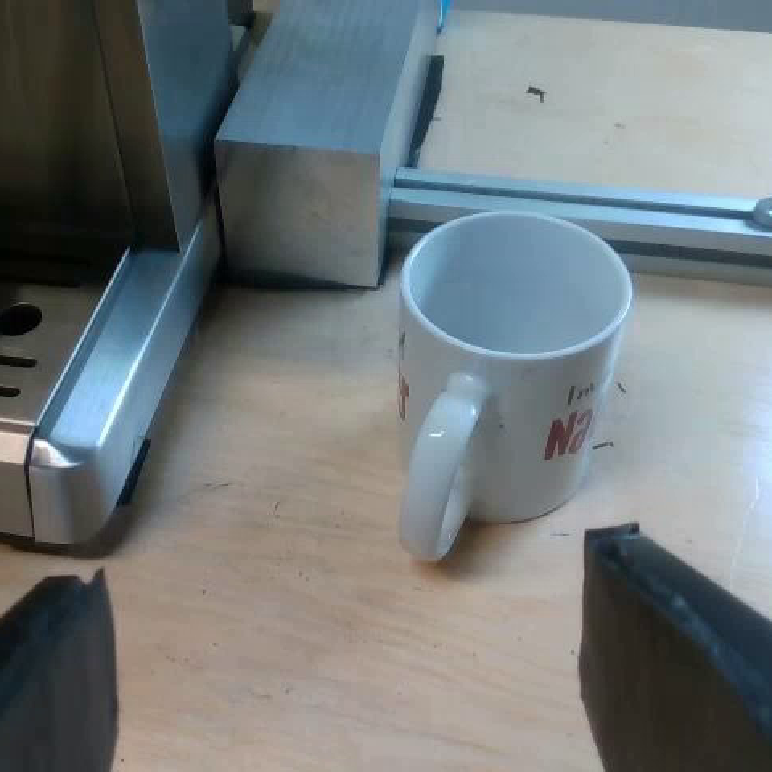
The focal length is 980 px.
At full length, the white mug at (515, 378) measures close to 12.1 centimetres.
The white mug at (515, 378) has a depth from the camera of 33.3 centimetres.
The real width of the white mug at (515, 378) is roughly 7.7 centimetres.
